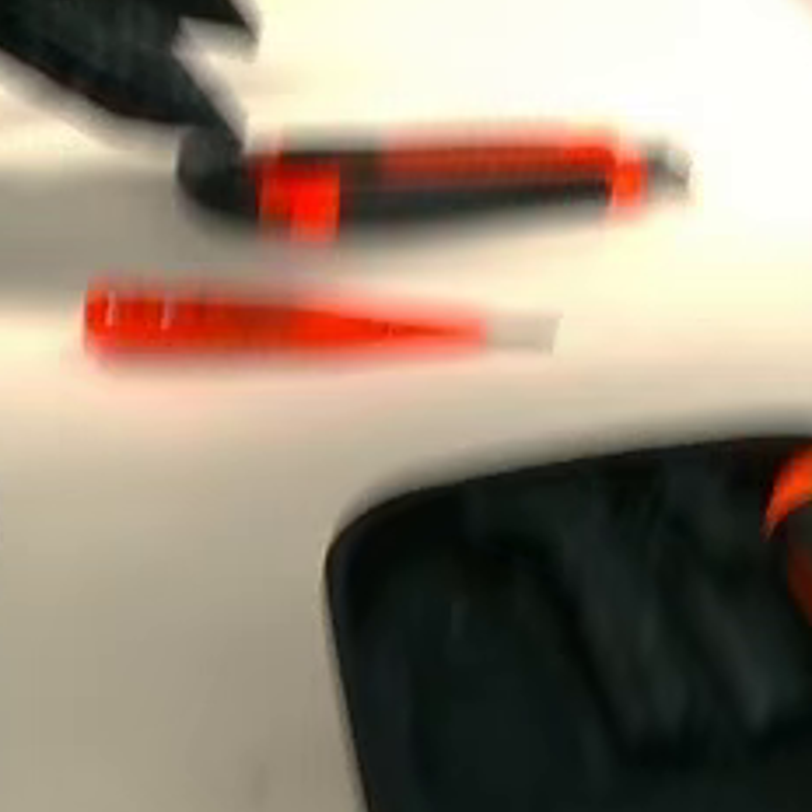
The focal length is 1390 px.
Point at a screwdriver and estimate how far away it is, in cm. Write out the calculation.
Pixel: (313, 190)
Endpoints: (179, 184), (655, 189)
Span in the image = √((655 - 179)² + (189 - 184)²) = 476 px
Real span ≈ 14.3 cm
Distance from the camera = focal length · real span / span in the image = 1390 · 14.3 / 476 = 41.8 cm
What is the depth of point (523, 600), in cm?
28.1
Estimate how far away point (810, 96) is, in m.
0.477
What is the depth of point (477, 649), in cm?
27.2
